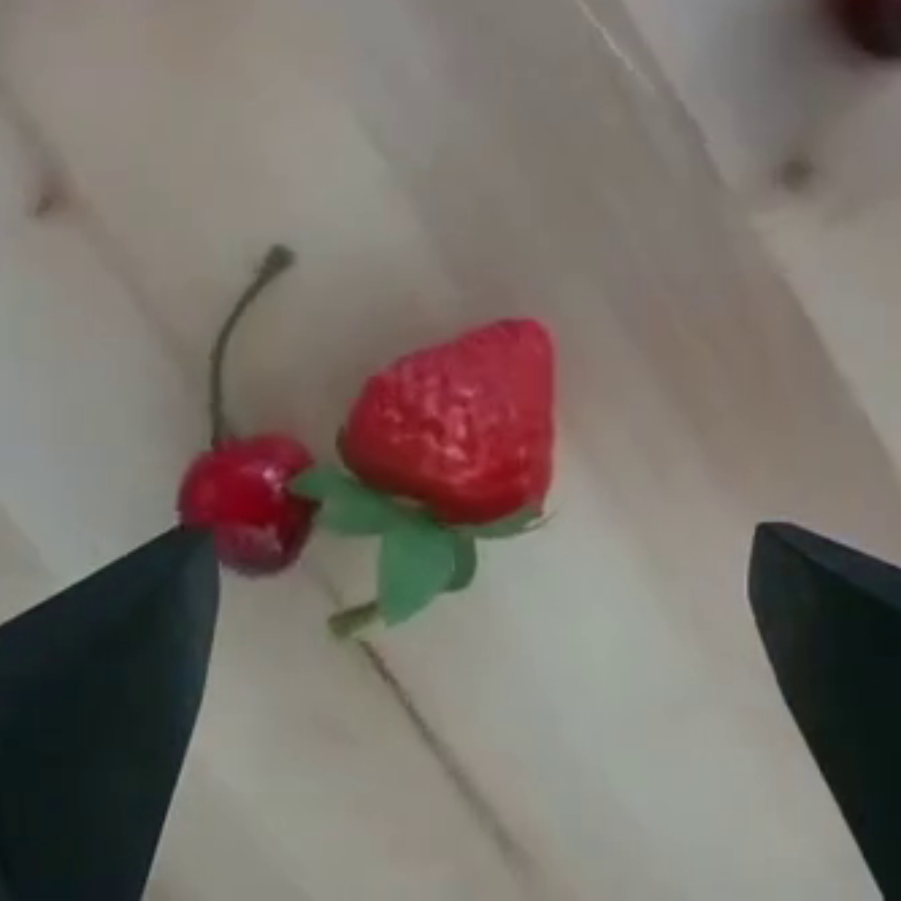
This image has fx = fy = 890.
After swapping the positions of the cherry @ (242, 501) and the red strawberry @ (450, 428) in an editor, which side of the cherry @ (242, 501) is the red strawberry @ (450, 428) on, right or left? left
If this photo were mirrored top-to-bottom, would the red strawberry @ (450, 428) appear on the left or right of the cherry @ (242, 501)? right
